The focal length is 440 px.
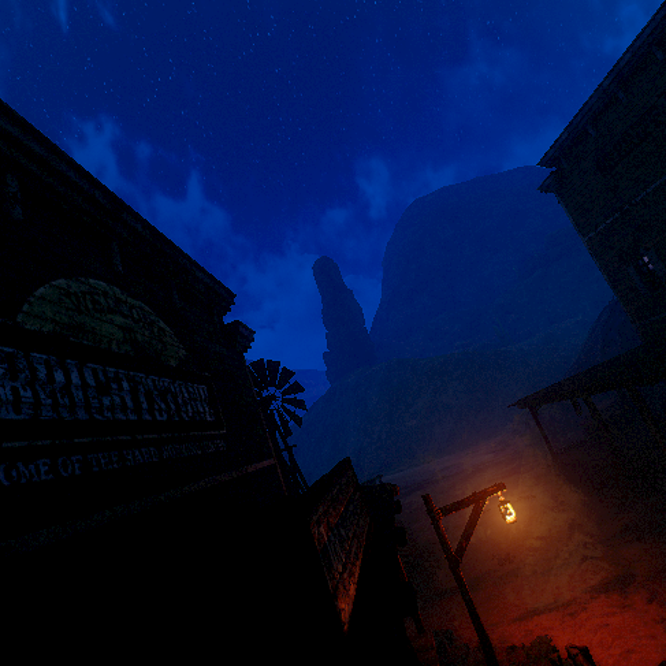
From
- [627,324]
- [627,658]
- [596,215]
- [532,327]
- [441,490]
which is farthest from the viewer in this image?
[532,327]

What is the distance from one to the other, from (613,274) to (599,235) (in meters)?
1.64

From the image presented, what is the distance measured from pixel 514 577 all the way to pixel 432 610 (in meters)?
2.39

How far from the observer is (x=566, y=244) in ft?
253

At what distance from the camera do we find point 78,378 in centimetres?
433

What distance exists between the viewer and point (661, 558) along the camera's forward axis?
10454 mm

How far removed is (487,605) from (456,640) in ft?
6.30

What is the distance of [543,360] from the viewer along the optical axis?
180 feet

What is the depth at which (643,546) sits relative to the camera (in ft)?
37.1

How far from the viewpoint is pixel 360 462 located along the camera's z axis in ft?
179

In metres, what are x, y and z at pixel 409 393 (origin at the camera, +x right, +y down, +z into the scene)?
(9.89, 7.61, 56.98)

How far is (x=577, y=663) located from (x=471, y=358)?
51783mm

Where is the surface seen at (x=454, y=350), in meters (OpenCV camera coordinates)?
(22.30, 3.08, 80.50)

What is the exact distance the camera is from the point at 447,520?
20.6m

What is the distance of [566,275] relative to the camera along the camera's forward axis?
72713 mm

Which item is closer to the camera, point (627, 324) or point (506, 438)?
point (627, 324)

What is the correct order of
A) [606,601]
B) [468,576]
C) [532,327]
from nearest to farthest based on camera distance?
1. [606,601]
2. [468,576]
3. [532,327]

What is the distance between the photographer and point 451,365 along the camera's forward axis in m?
55.1

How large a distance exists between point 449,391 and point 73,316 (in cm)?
5081

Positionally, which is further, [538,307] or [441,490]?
[538,307]

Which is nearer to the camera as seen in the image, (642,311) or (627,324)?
(642,311)

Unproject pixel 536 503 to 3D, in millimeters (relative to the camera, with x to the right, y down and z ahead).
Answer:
(8126, 6754, 17987)

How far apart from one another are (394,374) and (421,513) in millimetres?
39964
